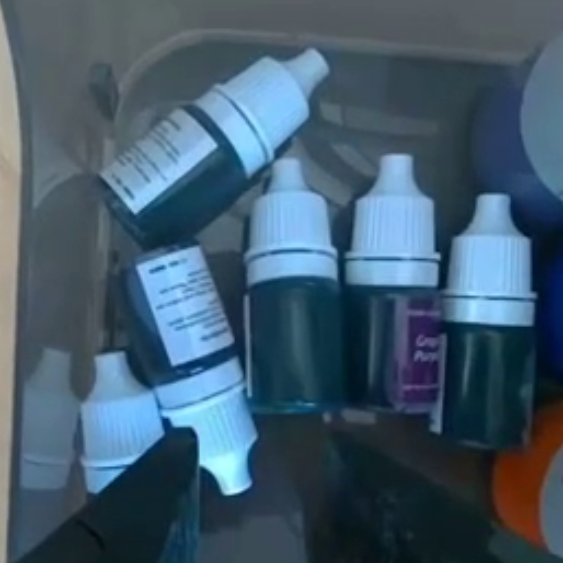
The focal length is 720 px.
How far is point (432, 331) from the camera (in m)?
0.129
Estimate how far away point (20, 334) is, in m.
0.148
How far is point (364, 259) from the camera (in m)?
0.132
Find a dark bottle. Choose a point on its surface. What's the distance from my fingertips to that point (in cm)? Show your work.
Where the fingertips would meet: at (267, 472), depth ≈ 10.9 cm
Dark bottle: at (182, 174), depth ≈ 13.0 cm
Ahead = object depth - fingertip depth = 13.0 - 10.9 = 2.1 cm
Right of the fingertips ≈ -1.3 cm
Down from the fingertips ≈ -5.0 cm
Total distance = √(ahead² + right² + down²) = √(2.1² + (-1.3)² + (-5.0)²) = 5.6 cm
